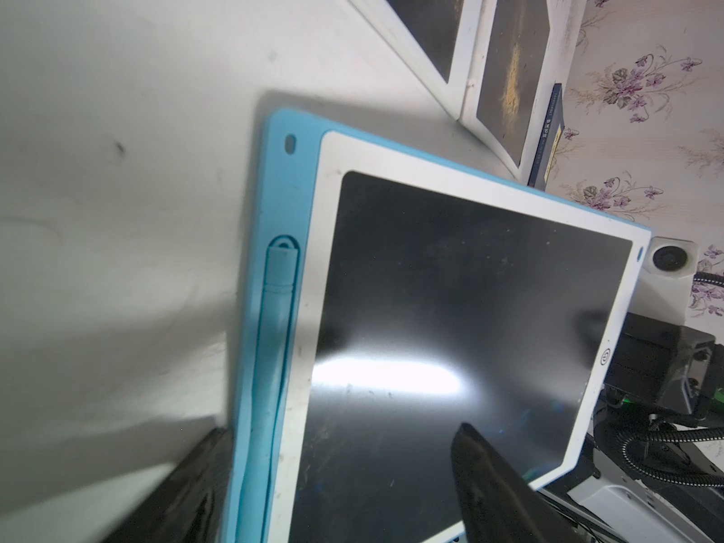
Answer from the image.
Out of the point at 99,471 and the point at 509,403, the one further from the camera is the point at 509,403.
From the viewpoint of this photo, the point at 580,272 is 176 millimeters away.
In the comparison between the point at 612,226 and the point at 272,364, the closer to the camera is the point at 272,364.
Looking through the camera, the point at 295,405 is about 92 millimeters away.
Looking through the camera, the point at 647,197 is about 634 millimeters away.
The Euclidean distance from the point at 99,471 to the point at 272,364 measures 41 millimeters.
